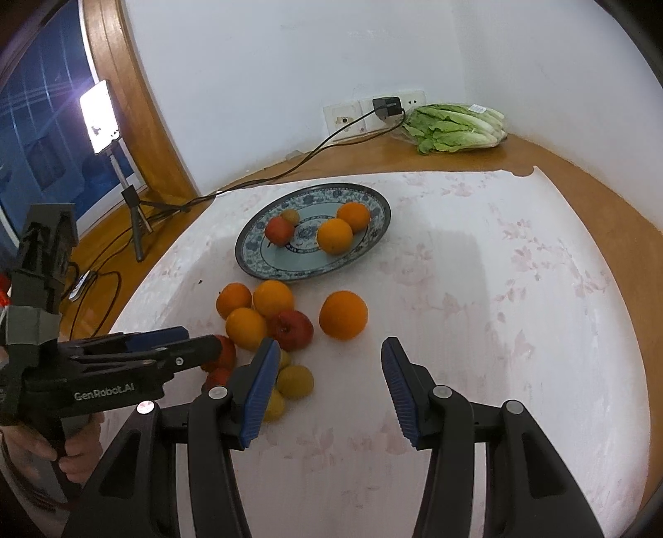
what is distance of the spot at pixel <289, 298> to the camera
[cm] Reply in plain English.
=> The range from the camera to the spot at pixel <289, 298> is 19.8 centimetres.
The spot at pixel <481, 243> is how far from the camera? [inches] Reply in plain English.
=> The spot at pixel <481, 243> appears at a camera distance of 8.5 inches.
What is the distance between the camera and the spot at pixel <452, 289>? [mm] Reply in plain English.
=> In camera coordinates, the spot at pixel <452, 289> has a depth of 193 millimetres.
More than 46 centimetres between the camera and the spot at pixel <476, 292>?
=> No.
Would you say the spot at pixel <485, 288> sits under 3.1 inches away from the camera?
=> No.
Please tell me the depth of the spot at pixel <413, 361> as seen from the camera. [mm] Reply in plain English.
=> Measured from the camera, the spot at pixel <413, 361> is 163 millimetres away.
